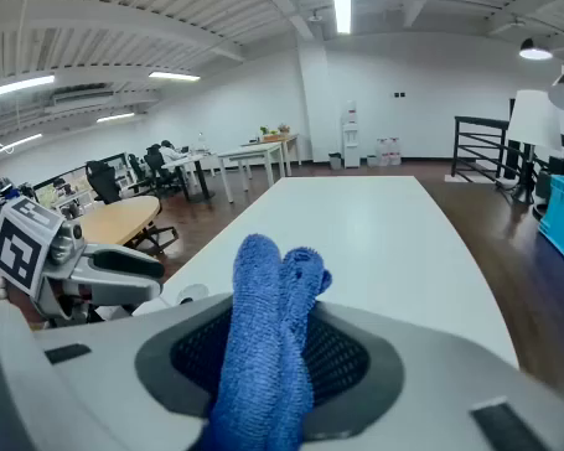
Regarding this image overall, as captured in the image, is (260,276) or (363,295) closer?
(260,276)

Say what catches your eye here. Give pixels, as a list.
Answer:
- blue cloth (265,388)

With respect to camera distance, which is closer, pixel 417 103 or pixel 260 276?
pixel 260 276

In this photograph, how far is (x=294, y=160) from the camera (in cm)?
417.2

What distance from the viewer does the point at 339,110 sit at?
3265 mm

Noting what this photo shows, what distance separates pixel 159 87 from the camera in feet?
13.163

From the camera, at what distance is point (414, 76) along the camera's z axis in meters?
2.457

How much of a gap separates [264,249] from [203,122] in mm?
5437

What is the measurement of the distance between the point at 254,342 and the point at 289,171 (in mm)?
3773

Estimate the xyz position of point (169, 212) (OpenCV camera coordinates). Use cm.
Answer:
(-192.5, -18.8, 286.4)

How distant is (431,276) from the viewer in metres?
0.275

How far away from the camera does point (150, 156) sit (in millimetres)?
3035

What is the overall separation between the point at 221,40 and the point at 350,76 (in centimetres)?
271.7

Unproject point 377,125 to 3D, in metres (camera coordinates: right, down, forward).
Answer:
(1.935, -1.930, 3.184)

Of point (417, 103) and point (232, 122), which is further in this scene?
point (232, 122)

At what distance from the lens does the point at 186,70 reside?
11.553 feet

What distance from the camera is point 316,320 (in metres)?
0.080

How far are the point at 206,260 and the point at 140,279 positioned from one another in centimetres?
23.8
